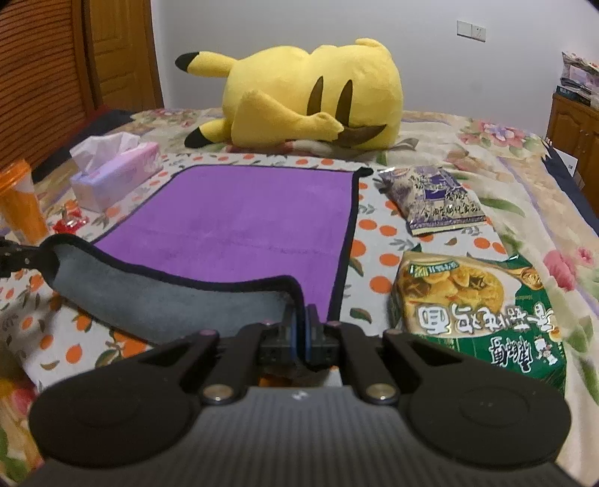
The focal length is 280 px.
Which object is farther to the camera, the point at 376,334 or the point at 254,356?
the point at 376,334

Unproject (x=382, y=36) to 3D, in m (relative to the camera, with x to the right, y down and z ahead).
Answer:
(0.435, -1.127, 1.129)

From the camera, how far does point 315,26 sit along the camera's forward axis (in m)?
1.179

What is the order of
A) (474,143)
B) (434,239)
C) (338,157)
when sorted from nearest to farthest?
(434,239) → (338,157) → (474,143)

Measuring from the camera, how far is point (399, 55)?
1174mm

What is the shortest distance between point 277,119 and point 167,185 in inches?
8.60

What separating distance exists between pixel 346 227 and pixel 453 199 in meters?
0.146

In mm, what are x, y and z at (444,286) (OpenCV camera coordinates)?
(102, 29, 177)

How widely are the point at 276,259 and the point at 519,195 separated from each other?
18.10 inches

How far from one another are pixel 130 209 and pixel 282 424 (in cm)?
40.5

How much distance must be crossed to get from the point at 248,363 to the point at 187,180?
1.321 feet

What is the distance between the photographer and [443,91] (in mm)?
1223

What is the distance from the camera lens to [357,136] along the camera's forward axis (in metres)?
0.486

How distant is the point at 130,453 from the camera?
0.103 ft

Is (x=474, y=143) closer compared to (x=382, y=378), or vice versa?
(x=382, y=378)

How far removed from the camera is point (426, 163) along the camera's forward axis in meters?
0.485

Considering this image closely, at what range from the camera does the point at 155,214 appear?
13.13 inches

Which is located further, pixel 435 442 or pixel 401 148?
pixel 401 148

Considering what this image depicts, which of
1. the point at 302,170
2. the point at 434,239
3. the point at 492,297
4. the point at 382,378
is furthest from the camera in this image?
the point at 302,170

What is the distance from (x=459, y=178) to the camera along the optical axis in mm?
433

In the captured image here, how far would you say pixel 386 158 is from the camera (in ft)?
1.688

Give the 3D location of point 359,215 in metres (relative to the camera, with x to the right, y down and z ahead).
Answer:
(0.070, -0.036, 0.323)

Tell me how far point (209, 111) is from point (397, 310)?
0.938m
